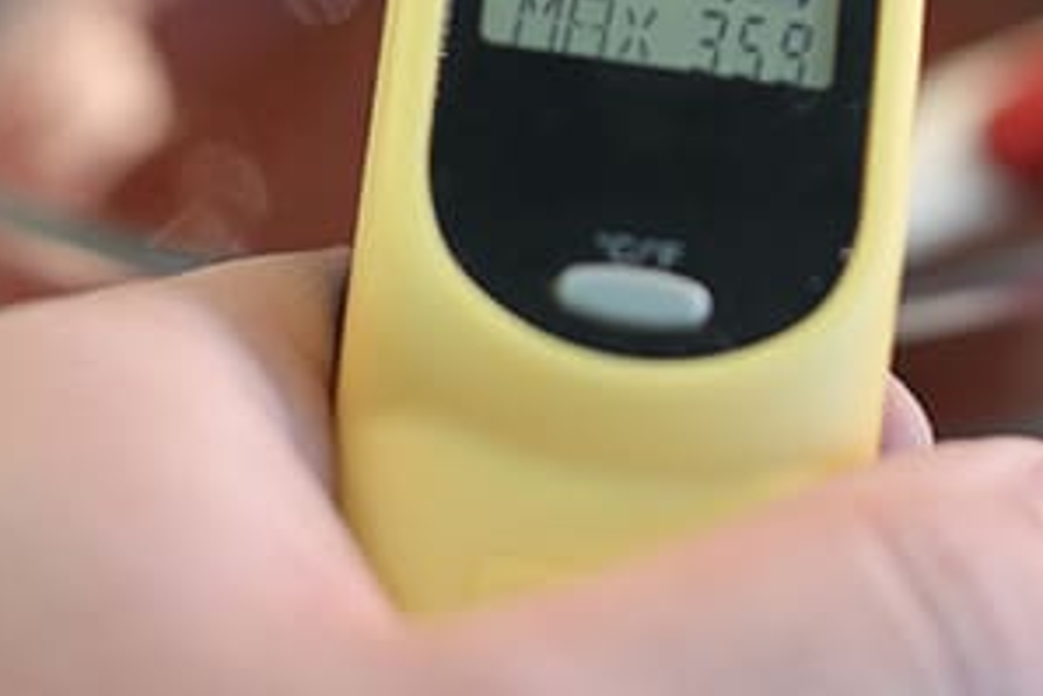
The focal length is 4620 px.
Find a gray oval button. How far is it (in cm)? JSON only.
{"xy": [635, 299], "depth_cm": 34.3}
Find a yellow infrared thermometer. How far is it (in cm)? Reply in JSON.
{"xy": [631, 106], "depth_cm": 35.2}
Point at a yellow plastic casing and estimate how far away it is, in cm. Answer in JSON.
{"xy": [533, 400], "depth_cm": 34.1}
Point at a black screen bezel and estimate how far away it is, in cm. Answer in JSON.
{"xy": [656, 120], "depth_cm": 35.1}
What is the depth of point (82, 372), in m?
0.33
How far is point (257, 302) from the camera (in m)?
0.35
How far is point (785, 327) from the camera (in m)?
0.34
